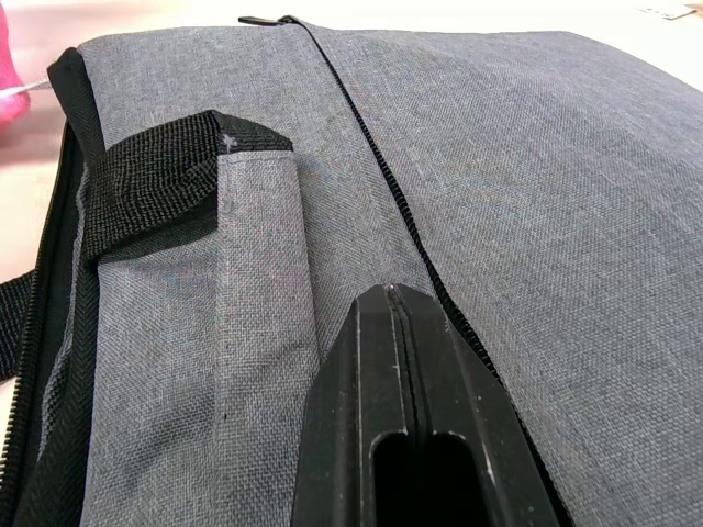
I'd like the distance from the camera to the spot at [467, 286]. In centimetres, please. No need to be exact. About 10 cm.
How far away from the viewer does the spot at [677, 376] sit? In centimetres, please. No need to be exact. About 8 cm.
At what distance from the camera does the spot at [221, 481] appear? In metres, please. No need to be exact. About 0.07 m.
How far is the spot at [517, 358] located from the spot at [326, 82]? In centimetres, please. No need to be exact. About 11 cm.
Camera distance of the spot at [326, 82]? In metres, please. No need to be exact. About 0.14 m.
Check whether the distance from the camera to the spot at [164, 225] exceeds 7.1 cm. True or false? True.
